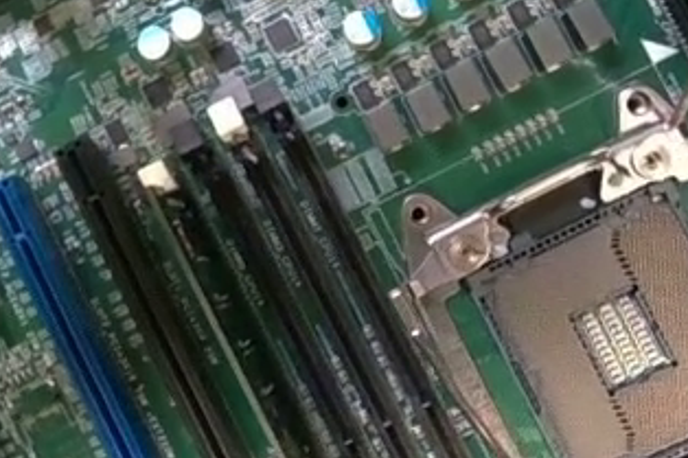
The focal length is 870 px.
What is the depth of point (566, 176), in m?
0.20
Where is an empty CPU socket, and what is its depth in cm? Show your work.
Pixel: (636, 351)
Endpoints: (567, 228), (681, 456)
Size in the image = √((681 − 567)² + (456 − 228)²) = 255 px
Physical size ≈ 5.8 cm
Depth = focal length × physical size ÷ size in the image = 870 × 5.8 ÷ 255 = 19.8 cm
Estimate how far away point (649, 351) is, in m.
0.20
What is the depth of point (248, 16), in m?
0.21
